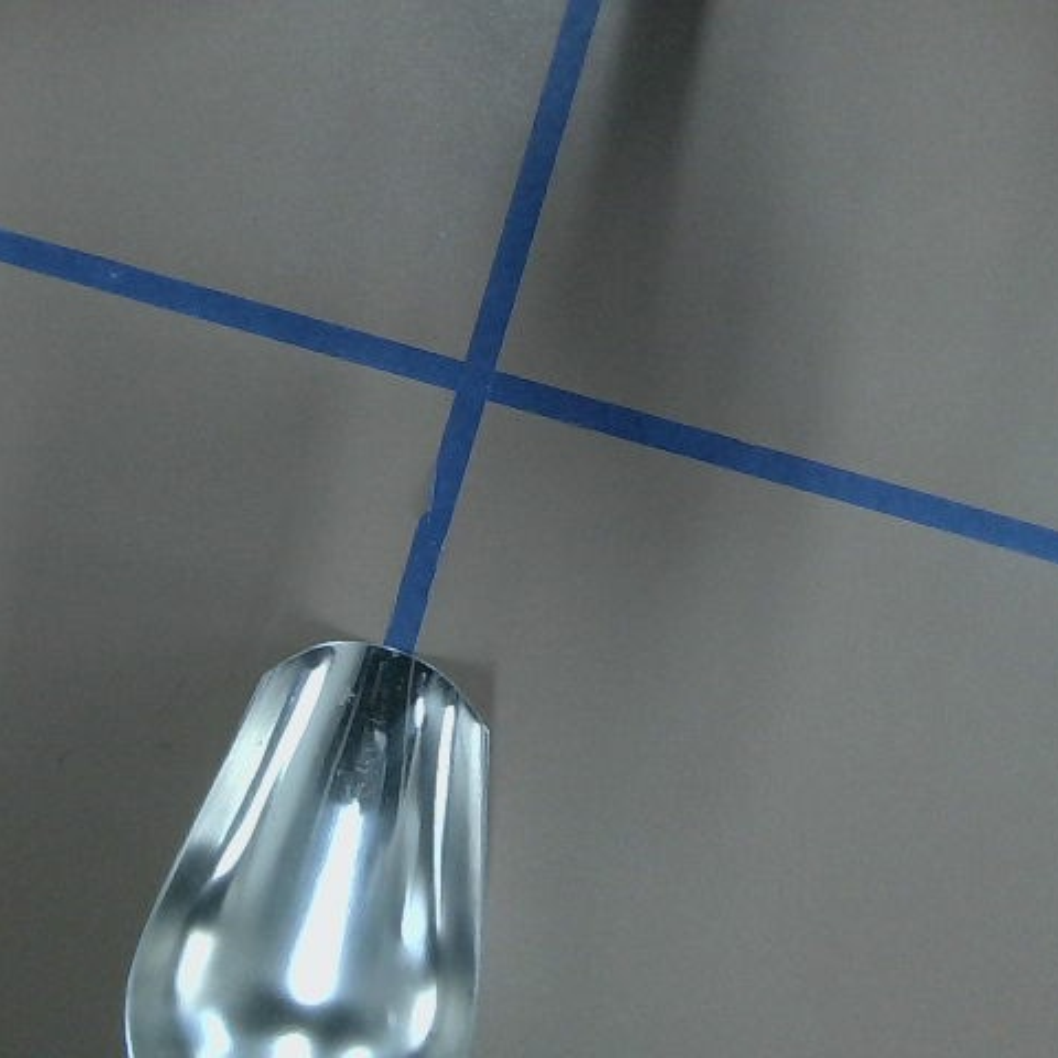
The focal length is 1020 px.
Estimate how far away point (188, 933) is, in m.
0.29
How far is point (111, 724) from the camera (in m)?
0.32
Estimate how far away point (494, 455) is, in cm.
32.1
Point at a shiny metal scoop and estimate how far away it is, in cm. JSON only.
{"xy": [314, 926], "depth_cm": 29.0}
